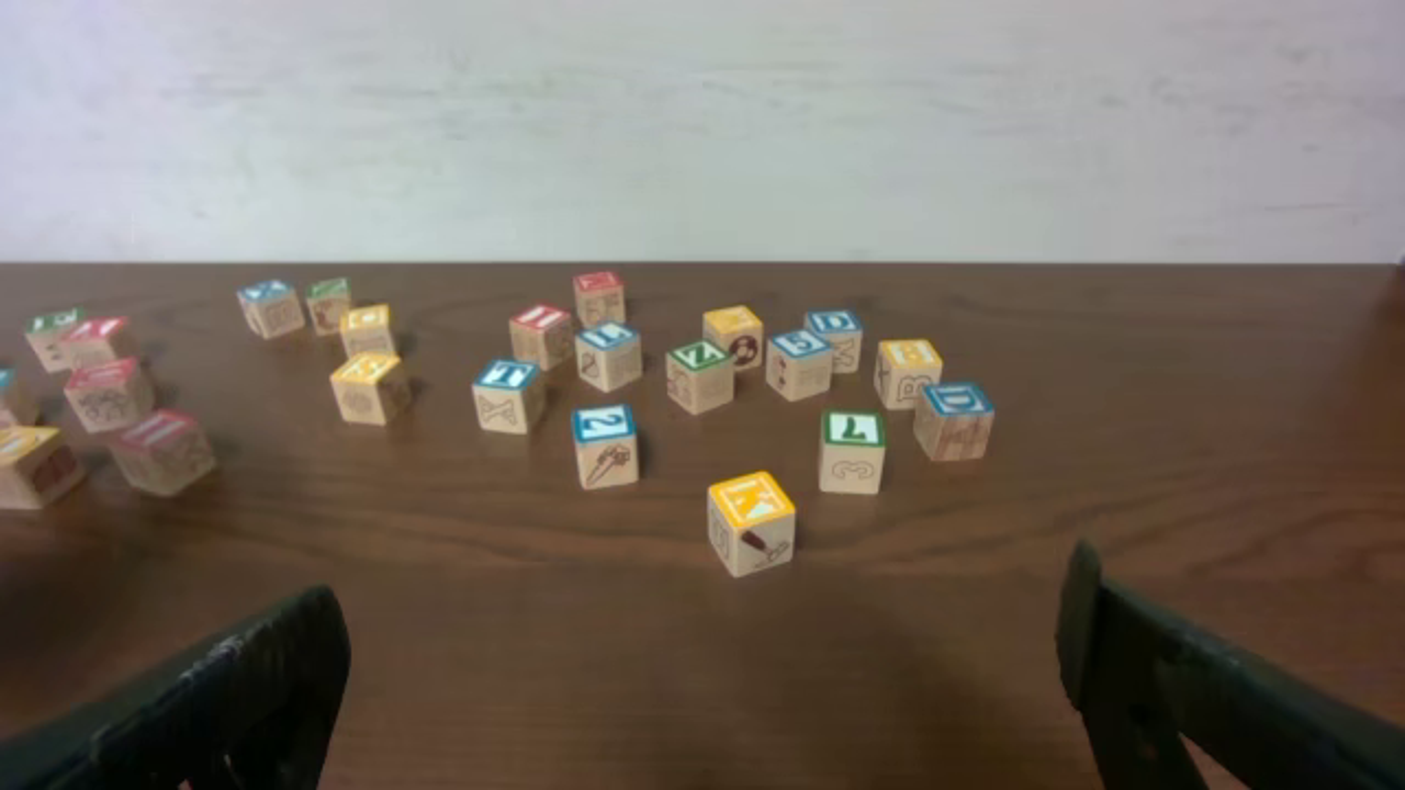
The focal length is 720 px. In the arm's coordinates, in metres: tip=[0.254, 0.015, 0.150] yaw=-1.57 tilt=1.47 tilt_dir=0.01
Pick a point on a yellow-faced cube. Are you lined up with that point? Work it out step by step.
Yellow-faced cube: pixel (749, 503)
Going straight down, the gripper lands: below the picture
Gap right in the picture ~ 0.016 m
Gap up in the picture ~ 0.178 m
Picture right, in the arm's axes = (cos(yaw), sin(yaw)) = (cos(-1.57), sin(-1.57)) = (0.001, -1.000)
Picture up, in the arm's axes = (-sin(yaw), cos(yaw)) = (1.000, 0.001)
Move = gap right * picture right + gap up * picture up = 0.016 * (0.001, -1.000) + 0.178 * (1.000, 0.001) = (0.178, -0.016) m
Goal = tip + move = (0.254, 0.015) + (0.178, -0.016) = (0.432, -0.001) m
Distance to move = sqrt(0.178**2 + (-0.016)**2) = 0.179 m
Lined up (within 0.02 m)? 0.179 >= 0.02, so no
